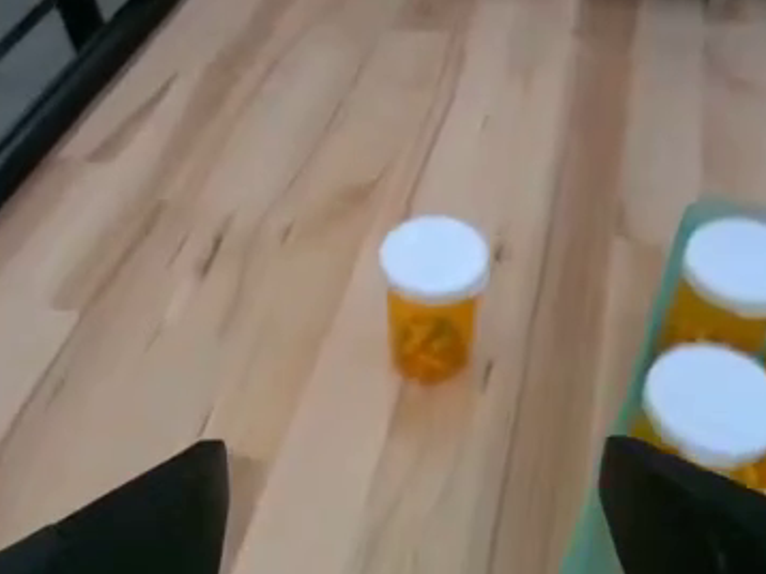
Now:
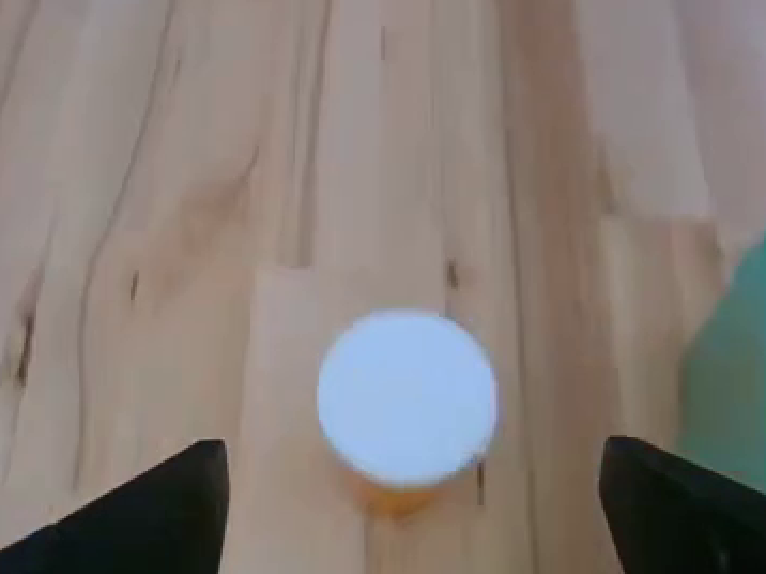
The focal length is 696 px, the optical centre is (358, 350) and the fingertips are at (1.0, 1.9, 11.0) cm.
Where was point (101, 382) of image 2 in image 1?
[252, 281]
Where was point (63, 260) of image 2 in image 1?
[246, 211]
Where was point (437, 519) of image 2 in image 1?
[451, 390]
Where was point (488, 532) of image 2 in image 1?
[485, 407]
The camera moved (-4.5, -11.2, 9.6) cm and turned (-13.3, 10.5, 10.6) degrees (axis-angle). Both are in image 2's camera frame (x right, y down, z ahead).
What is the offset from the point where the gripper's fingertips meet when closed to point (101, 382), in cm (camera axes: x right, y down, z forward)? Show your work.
In image 1: (252, 281)
Lens distortion: small
With the camera's turn undone = (252, 281) rotated by (13.3, -10.5, -10.6) degrees = (79, 140)
Disparity in y = 140 - 382 = -242 px
Pixels from centre = 140 - 350 = -210 px
Depth = (focal length · move down - pixels from centre · move ahead) / disparity = (696 · (-11.2) - (-210) · 9.6) / (-242) = (-7795.2 - (-2016)) / (-242) = -5779.2 / (-242) = 23.9 cm
Right of the camera = (x - centre x) · depth / focal length = (101 - 358) · 23.9 / 696 = -8.8 cm
Down from the camera = (y - centre y) · depth / focal length = (382 - 350) · 23.9 / 696 = 1.1 cm
Offset = (right, down, depth) - fingertips = (-8.8, 1.1, 23.9) - (1.0, 1.9, 11.0) = (-9.8, -0.8, 12.9) cm
Would closing now pinch that exact spot? no
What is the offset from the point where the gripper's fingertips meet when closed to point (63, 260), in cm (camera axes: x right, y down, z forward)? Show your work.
In image 1: (246, 211)
Lens distortion: small
With the camera's turn undone = (246, 211) rotated by (13.3, -10.5, -10.6) degrees = (52, 59)
Disparity in y = 59 - 260 = -201 px
Pixels from centre = 59 - 350 = -291 px
Depth = (focal length · move down - pixels from centre · move ahead) / disparity = (696 · (-11.2) - (-291) · 9.6) / (-201) = (-7795.2 - (-2793.6)) / (-201) = -5001.6 / (-201) = 24.9 cm
Right of the camera = (x - centre x) · depth / focal length = (63 - 358) · 24.9 / 696 = -10.6 cm
Down from the camera = (y - centre y) · depth / focal length = (260 - 350) · 24.9 / 696 = -3.2 cm
Offset = (right, down, depth) - fingertips = (-10.6, -3.2, 24.9) - (1.0, 1.9, 11.0) = (-11.6, -5.1, 13.9) cm
Would closing now pinch that exact spot? no
